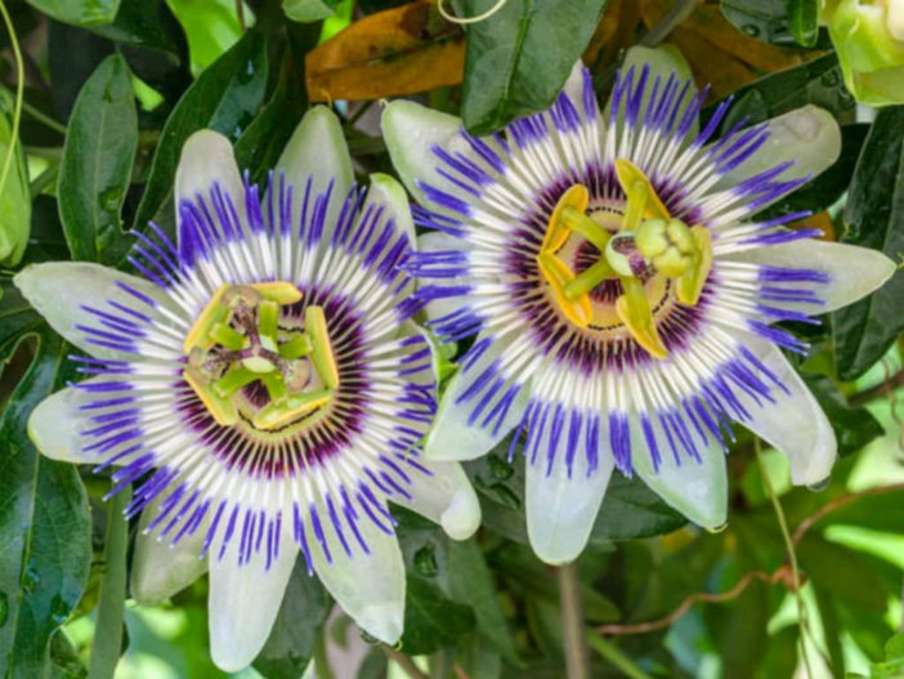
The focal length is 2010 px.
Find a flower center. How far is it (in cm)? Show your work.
Position in the image: (625, 257)
Endpoints: (547, 226), (702, 285)
Apparent size = sqrt((702 - 547)^2 + (285 - 226)^2) = 166 px
Actual size ≈ 2.7 cm
Depth = focal length * actual size / apparent size = 2010 * 2.7 / 166 = 32.7 cm
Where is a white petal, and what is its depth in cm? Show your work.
Position in the image: (832, 262)
Endpoints: (729, 257), (890, 277)
Apparent size = sqrt((890 - 729)^2 + (277 - 257)^2) = 162 px
Actual size ≈ 2.6 cm
Depth = focal length * actual size / apparent size = 2010 * 2.6 / 162 = 32.3 cm
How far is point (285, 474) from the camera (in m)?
0.34
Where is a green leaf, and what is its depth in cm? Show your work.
Position in the image: (98, 165)
Endpoints: (88, 260), (111, 54)
Apparent size = sqrt((111 - 88)^2 + (260 - 54)^2) = 207 px
Actual size ≈ 3.5 cm
Depth = focal length * actual size / apparent size = 2010 * 3.5 / 207 = 34.0 cm
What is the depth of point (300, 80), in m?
0.36
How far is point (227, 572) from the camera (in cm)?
33.2
